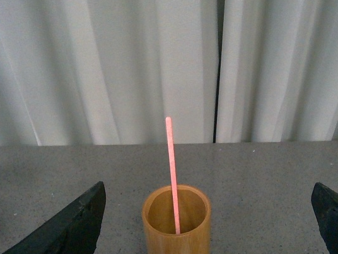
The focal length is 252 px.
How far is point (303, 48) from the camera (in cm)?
54.5
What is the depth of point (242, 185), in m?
0.512
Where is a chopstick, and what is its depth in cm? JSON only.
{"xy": [172, 174], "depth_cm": 31.1}
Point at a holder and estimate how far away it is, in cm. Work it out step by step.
Location: (174, 250)
Opposite edges: (145, 232), (210, 232)
Span in the image = 210 - 145 = 65 px
Physical span ~ 7.2 cm
Depth = focal length * physical span / span in the image = 252 * 7.2 / 65 = 27.9 cm
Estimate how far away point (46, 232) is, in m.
0.071
